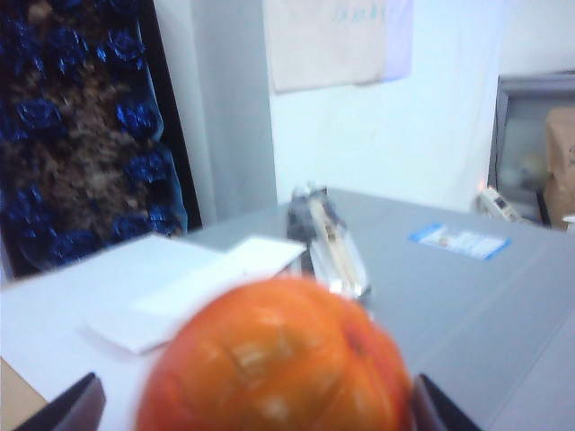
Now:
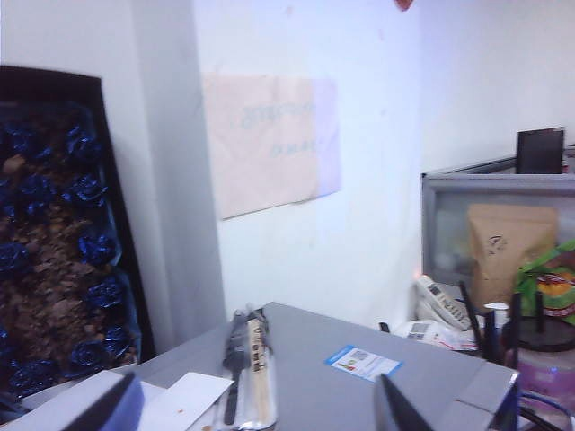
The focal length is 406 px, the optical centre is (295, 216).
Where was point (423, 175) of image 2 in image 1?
[500, 77]
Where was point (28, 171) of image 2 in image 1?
[57, 23]
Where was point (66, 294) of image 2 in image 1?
[106, 165]
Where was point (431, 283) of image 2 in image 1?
[497, 196]
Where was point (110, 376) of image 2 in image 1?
[159, 242]
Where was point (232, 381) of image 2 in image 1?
[303, 249]
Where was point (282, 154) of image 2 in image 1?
[347, 20]
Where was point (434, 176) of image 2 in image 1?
[512, 77]
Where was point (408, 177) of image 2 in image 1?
[484, 70]
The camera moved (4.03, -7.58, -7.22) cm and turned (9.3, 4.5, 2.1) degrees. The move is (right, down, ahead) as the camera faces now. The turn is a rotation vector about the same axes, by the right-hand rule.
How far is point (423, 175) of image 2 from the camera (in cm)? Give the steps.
Same point in image 1: (500, 77)
Lens distortion: small
Corrected for the turn = (500, 77) rotated by (-9.3, -4.5, -2.1) degrees = (450, 145)
Disparity in y = 145 - 175 = -30 px
Pixels from centre = 145 - 216 = -71 px
Depth = (focal length × move down - pixels from centre × move ahead) / disparity = (406 × (-7.58) - (-71) × (-7.22)) / (-30) = (-3077.48 - 512.62) / (-30) = -3590.1 / (-30) = 119.7 cm
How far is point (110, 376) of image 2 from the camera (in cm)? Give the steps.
Same point in image 1: (159, 242)
Lens distortion: small
Corrected for the turn = (159, 242) rotated by (-9.3, -4.5, -2.1) degrees = (121, 317)
Disparity in y = 317 - 376 = -59 px
Pixels from centre = 317 - 216 = 101 px
Depth = (focal length × move down - pixels from centre × move ahead) / disparity = (406 × (-7.58) - 101 × (-7.22)) / (-59) = (-3077.48 - (-729.22)) / (-59) = -2348.26 / (-59) = 39.8 cm
